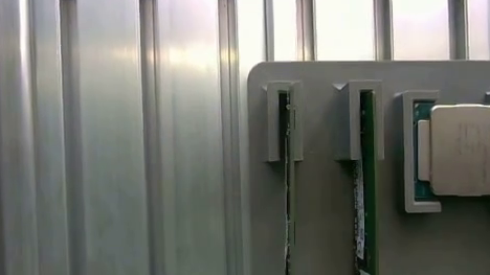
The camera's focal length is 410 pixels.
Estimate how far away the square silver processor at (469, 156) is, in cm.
19.4
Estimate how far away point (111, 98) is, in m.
0.21
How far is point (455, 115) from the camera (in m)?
0.19
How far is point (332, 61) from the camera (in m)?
0.21
